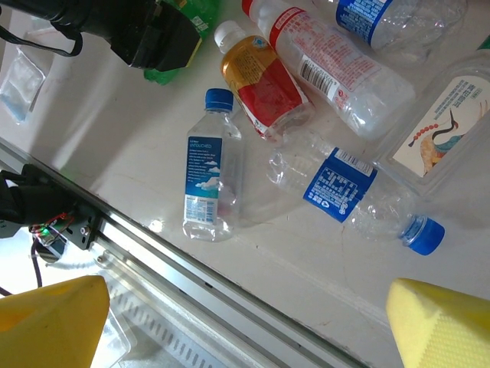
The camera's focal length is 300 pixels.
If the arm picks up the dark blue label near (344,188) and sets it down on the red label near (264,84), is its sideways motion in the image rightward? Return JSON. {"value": "no"}
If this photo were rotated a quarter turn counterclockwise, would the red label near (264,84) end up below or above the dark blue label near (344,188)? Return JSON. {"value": "below"}
